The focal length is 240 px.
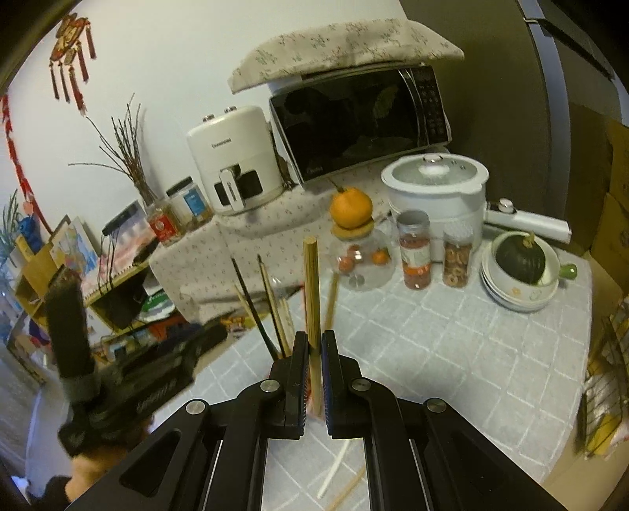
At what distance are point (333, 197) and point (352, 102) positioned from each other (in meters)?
0.28

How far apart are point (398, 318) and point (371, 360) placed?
0.09 meters

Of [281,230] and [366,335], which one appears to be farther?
[281,230]

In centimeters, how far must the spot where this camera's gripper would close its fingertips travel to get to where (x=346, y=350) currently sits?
29.7

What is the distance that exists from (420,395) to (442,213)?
309 millimetres

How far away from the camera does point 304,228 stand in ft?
2.31

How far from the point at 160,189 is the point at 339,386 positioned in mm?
1039

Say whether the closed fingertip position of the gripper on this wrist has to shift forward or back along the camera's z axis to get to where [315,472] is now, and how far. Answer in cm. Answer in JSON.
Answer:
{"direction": "forward", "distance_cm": 13.0}

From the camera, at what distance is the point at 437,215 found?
0.39 meters

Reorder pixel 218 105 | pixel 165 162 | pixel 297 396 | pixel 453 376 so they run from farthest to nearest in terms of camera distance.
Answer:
1. pixel 165 162
2. pixel 218 105
3. pixel 453 376
4. pixel 297 396

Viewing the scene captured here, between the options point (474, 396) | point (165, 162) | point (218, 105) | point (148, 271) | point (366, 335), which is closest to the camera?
point (474, 396)

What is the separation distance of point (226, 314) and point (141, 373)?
69.1 cm

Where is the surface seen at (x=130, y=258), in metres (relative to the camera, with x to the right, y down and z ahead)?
(-0.680, -0.064, 0.695)

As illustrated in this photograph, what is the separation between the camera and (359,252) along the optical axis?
1.551 feet

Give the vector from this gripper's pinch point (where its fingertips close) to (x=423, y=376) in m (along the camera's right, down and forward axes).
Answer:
(0.164, 0.116, 0.192)

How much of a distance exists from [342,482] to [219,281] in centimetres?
66.8

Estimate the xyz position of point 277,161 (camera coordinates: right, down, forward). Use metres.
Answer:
(-0.113, -0.338, 0.649)

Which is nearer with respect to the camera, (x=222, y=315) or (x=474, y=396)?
(x=474, y=396)

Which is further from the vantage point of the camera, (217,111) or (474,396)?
(217,111)

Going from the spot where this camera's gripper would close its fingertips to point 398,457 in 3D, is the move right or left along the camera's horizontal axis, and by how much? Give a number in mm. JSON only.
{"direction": "right", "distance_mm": 20}

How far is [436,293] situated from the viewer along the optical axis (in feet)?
1.40

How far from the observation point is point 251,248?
71.1 centimetres

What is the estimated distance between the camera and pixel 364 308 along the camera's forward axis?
0.46 meters

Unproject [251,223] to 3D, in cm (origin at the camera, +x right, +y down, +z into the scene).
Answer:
(-18.3, -15.1, 66.3)

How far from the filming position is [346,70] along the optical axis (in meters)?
0.41

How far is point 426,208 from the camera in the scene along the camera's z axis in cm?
39.3

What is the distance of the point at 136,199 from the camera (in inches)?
30.94
